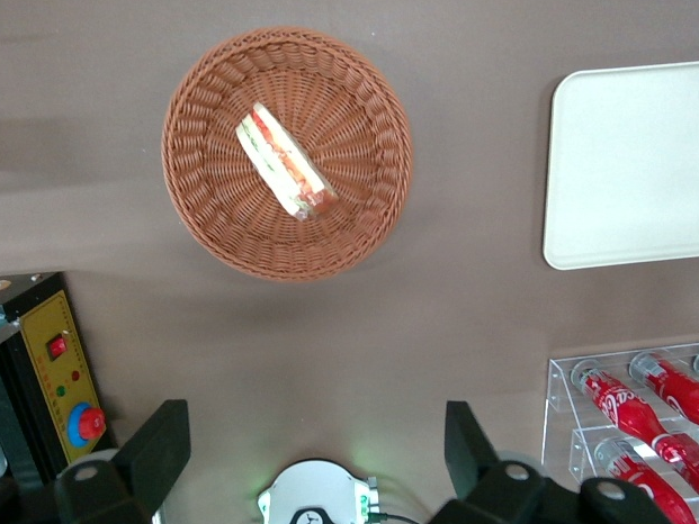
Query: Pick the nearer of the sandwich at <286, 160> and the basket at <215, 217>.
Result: The sandwich.
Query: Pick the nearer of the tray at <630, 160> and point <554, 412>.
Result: The tray at <630, 160>.
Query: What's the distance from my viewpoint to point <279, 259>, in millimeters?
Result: About 580 millimeters.
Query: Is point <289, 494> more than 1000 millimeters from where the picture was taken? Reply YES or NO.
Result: NO.
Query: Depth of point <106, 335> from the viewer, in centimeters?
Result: About 63.1 centimeters.
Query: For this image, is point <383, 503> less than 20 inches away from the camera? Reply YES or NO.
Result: NO.
